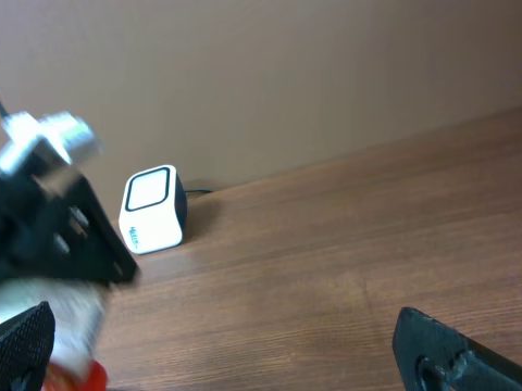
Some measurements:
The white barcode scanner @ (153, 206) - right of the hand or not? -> No.
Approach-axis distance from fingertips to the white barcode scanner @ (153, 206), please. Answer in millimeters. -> 384 mm.
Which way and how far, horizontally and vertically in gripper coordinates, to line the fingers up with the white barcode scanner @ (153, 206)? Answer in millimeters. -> 104 mm to the left, then 157 mm down.
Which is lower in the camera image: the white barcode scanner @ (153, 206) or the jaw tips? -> The jaw tips.
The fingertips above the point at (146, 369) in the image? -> Yes.
